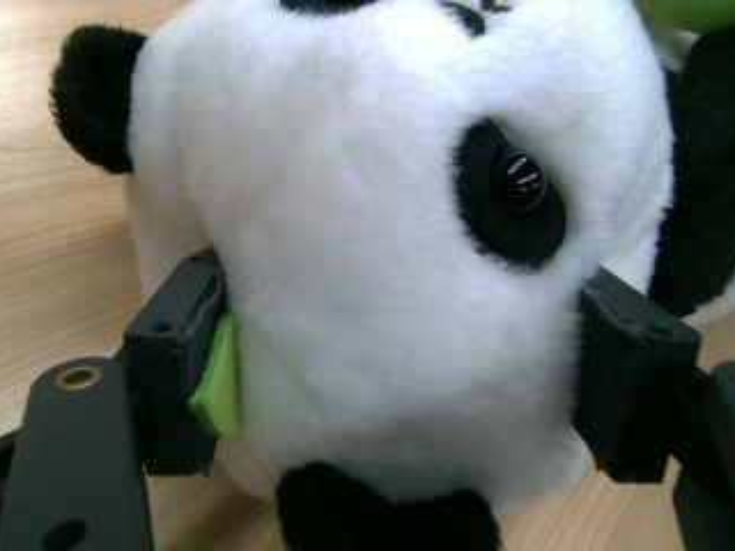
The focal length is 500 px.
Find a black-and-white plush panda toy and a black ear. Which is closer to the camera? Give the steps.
Black-and-white plush panda toy: pixel (419, 154), depth ≈ 8.4 cm
Black ear: pixel (95, 72), depth ≈ 11.0 cm
Depths: 8.4 < 11.0
Answer: black-and-white plush panda toy
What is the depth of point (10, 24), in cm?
18.5
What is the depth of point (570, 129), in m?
0.089
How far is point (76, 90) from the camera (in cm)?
11.0
